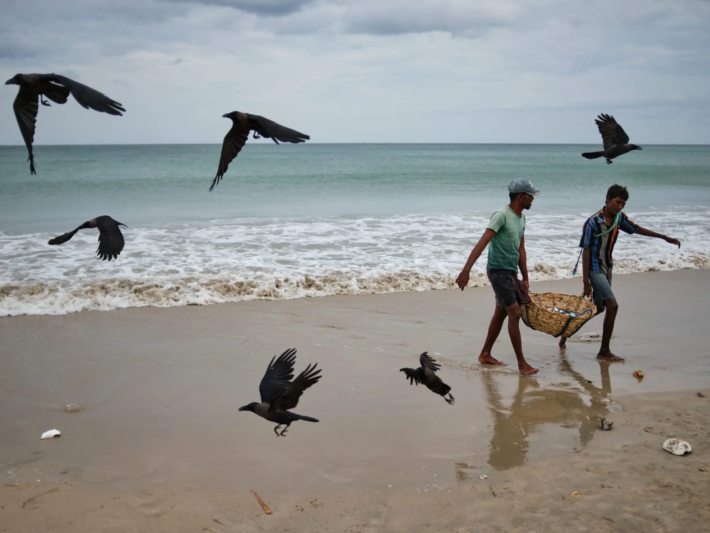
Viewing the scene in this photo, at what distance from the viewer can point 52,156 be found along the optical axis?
177 feet

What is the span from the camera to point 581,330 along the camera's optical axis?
651 cm

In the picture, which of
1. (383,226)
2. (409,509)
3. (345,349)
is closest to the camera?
(409,509)

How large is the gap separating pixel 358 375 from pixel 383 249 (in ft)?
18.9

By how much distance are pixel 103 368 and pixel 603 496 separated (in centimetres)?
413

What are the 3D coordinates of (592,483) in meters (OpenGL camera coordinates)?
(1.33, -1.21, -3.40)

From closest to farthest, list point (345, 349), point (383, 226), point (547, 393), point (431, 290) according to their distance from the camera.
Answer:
point (547, 393)
point (345, 349)
point (431, 290)
point (383, 226)

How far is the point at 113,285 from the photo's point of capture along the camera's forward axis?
807 centimetres

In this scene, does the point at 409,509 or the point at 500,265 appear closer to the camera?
the point at 409,509

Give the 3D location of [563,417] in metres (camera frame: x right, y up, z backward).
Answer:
(1.48, -1.07, -4.31)

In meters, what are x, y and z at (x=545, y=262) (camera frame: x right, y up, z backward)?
(3.10, 0.06, -9.88)

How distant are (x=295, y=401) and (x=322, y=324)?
12.1 feet

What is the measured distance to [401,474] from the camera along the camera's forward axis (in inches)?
140

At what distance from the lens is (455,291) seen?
27.1 feet

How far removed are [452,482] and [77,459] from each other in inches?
90.8

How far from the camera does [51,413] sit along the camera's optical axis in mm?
4451

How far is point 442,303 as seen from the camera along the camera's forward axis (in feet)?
24.9

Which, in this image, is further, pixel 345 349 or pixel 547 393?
pixel 345 349

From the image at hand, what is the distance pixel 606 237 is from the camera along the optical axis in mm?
5432

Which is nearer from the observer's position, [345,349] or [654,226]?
[345,349]

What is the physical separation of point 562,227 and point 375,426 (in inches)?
433

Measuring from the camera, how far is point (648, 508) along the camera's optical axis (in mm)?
3158

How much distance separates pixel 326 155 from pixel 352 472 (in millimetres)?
64788
